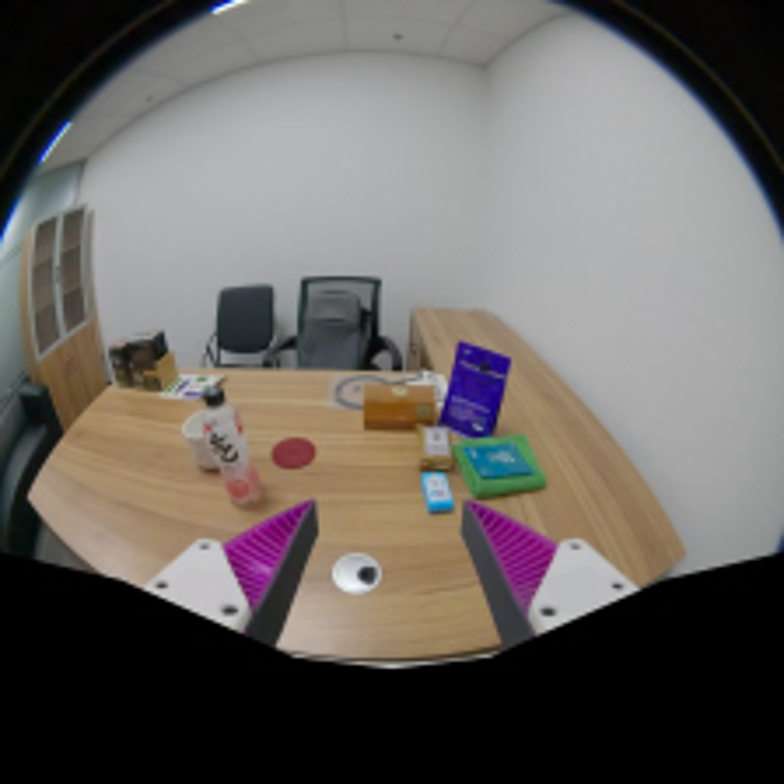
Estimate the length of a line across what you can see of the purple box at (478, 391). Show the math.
Actual size ≈ 12.0 cm
Edge pixels: (448, 385), (503, 397)
Apparent size = √((503 - 448)² + (397 - 385)²) = 56 px
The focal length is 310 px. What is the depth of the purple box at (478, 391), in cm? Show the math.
Depth = focal length × actual size / apparent size = 310 × 12.0 / 56 = 66.4 cm
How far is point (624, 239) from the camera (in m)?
0.585
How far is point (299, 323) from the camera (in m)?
1.482
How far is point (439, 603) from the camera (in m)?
0.327
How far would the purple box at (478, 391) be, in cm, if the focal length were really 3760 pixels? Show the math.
Depth = focal length × actual size / apparent size = 3760 × 12.0 / 56 = 805.7 cm
